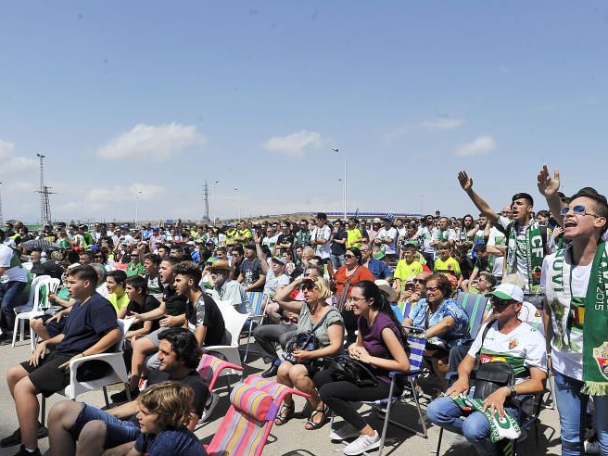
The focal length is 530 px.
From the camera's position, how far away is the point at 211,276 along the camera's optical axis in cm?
784

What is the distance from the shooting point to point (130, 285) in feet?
21.0

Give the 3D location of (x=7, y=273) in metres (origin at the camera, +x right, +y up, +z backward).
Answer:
(-4.51, -0.71, -8.38)

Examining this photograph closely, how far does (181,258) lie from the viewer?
1028cm

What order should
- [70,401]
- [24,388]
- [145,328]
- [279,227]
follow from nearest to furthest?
[70,401]
[24,388]
[145,328]
[279,227]

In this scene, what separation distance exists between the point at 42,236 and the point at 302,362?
1842 cm

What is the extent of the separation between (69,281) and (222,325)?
1.58 m

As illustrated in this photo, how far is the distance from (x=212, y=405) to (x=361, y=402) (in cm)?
140

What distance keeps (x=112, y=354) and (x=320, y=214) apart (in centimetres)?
1066

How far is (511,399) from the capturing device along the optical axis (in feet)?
11.8

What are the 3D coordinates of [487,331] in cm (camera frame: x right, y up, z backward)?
(139, -79, -396)

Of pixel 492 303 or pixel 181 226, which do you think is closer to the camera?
pixel 492 303

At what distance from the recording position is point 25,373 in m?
4.59

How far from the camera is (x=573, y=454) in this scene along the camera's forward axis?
9.51 feet

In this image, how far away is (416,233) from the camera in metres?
17.3

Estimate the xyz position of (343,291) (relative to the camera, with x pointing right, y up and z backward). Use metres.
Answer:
(0.51, -0.83, -6.85)

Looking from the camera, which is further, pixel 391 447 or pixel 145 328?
pixel 145 328

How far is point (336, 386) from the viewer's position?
4326 mm

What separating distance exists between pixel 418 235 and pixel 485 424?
42.5ft

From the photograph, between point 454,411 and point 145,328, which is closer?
point 454,411

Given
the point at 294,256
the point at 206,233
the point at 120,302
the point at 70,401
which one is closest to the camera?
the point at 70,401

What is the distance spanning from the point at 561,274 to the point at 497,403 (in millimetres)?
1057

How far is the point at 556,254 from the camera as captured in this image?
298 centimetres
